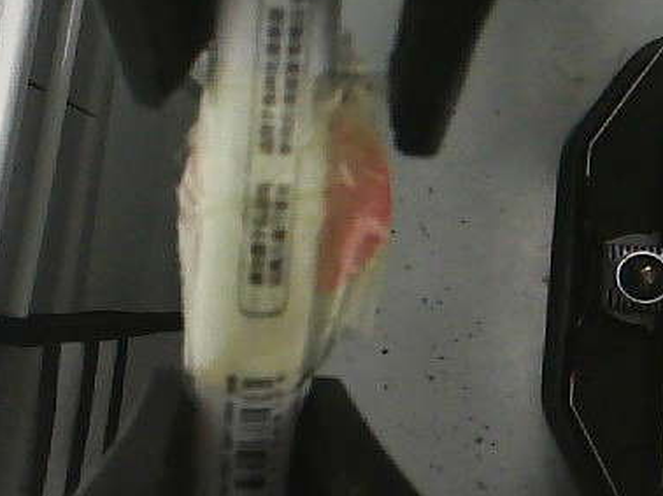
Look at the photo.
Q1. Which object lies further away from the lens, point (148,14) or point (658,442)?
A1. point (658,442)

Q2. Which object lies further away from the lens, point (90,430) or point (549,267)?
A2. point (549,267)

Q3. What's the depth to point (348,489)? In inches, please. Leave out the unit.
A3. 3.4

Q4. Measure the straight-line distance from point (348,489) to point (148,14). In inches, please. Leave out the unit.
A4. 2.1

